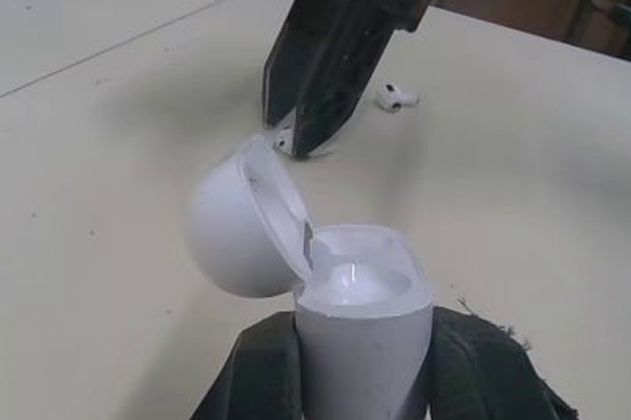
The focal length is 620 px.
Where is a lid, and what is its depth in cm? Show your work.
Position in the image: (249, 232)
Opposite edges: (214, 170), (285, 292)
Apparent size = sqrt((285 - 214)^2 + (292 - 170)^2) = 141 px
Actual size ≈ 2.1 cm
Depth = focal length * actual size / apparent size = 620 * 2.1 / 141 = 9.2 cm
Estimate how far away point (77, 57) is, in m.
0.359
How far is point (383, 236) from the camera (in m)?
0.102
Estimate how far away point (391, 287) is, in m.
0.088
